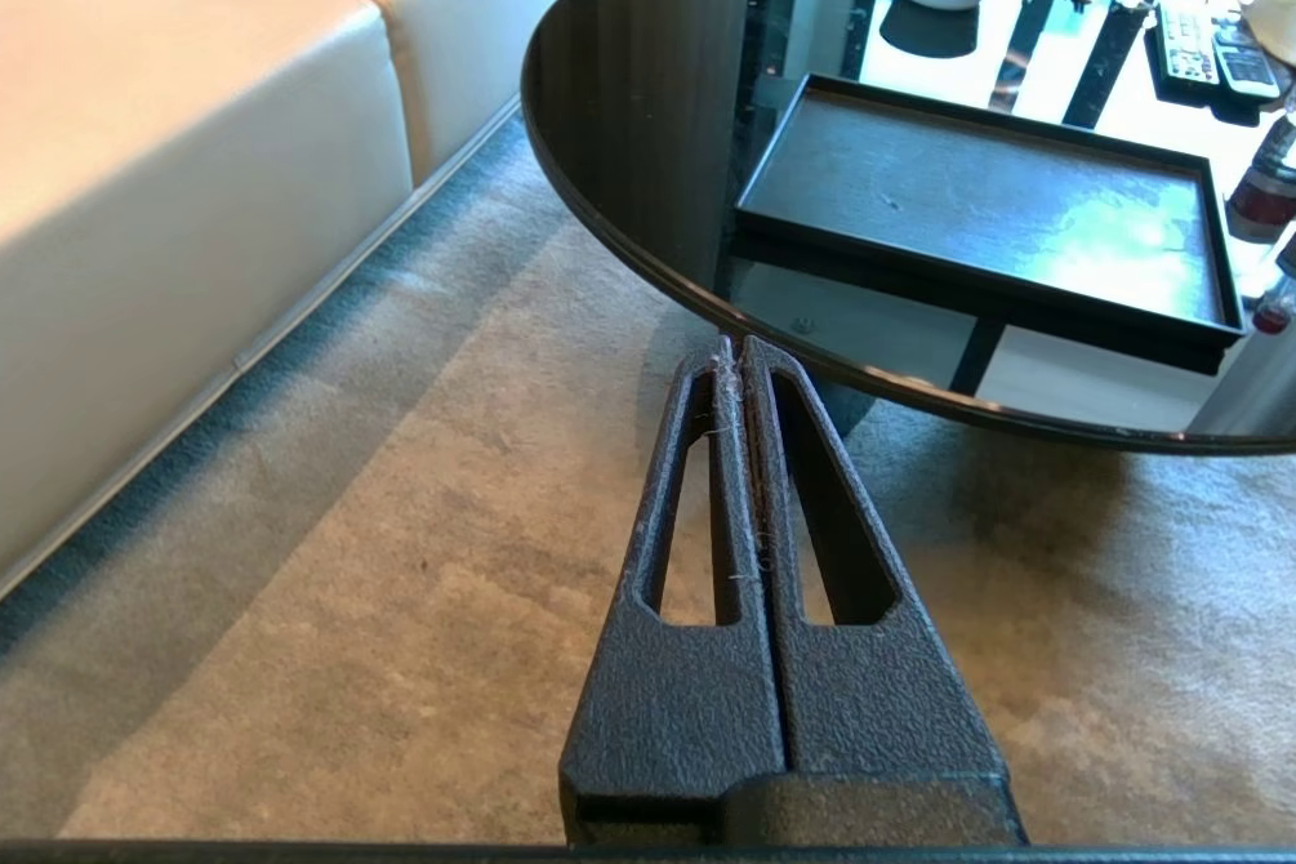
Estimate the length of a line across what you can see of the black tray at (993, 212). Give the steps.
Actual size ≈ 36.2 cm
Edge pixels: (764, 155), (1230, 272)
Apparent size = sqrt((1230 - 764)^2 + (272 - 155)^2) = 480 px
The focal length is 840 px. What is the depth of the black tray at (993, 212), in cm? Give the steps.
Depth = focal length * actual size / apparent size = 840 * 36.2 / 480 = 63.4 cm
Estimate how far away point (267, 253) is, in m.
0.91
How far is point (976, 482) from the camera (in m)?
1.03
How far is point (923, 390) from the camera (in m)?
0.52
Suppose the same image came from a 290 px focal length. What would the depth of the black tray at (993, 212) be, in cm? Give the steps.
Depth = focal length * actual size / apparent size = 290 * 36.2 / 480 = 21.9 cm
